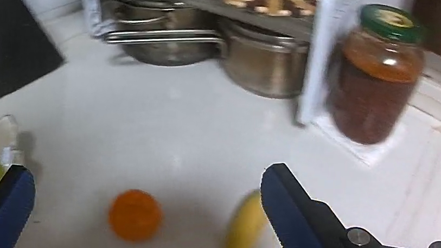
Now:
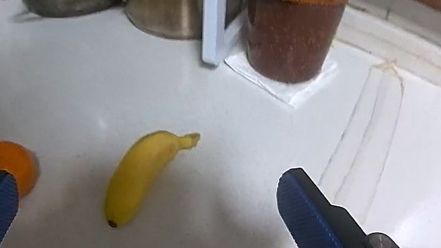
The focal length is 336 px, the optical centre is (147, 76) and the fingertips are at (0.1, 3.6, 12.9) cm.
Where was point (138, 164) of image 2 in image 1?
[254, 213]
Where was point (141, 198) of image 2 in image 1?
[256, 241]
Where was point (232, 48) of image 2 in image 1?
[319, 109]
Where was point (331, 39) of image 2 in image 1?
[404, 108]
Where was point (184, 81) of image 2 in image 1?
[280, 138]
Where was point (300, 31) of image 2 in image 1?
[382, 102]
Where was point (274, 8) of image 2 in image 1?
[363, 82]
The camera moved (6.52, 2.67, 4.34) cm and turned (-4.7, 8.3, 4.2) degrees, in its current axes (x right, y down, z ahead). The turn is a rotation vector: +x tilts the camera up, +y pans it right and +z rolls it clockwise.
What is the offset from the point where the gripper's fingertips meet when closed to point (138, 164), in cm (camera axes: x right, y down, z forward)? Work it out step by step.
Match in image 1: (254, 213)
Lens distortion: too large to triangulate
Depth ≈ 23.1 cm
Right of the camera ≈ -0.6 cm
Down from the camera ≈ 6.2 cm
From the fingertips = (right, down, depth) − fingertips = (-0.6, 6.2, 23.1) − (0.1, 3.6, 12.9) = (-0.7, 2.6, 10.2) cm
Would closing now pinch that exact spot? no
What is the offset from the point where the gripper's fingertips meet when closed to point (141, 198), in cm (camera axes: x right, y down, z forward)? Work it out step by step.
Match in image 1: (256, 241)
Lens distortion: too large to triangulate
Depth ≈ 22.2 cm
Right of the camera ≈ -0.4 cm
Down from the camera ≈ 8.5 cm
From the fingertips = (right, down, depth) − fingertips = (-0.4, 8.5, 22.2) − (0.1, 3.6, 12.9) = (-0.5, 4.9, 9.3) cm
Would closing now pinch that exact spot? no
